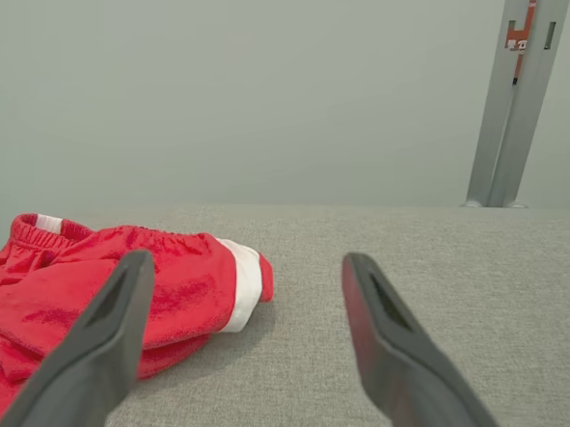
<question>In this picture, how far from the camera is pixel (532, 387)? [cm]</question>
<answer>25.1 cm</answer>
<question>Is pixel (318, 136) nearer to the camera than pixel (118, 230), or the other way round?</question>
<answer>Pixel (118, 230)</answer>
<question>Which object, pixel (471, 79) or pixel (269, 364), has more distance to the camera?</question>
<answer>Pixel (471, 79)</answer>
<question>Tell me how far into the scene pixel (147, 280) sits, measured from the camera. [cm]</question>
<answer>9.5 cm</answer>
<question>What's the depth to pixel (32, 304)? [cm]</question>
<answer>24.7 cm</answer>
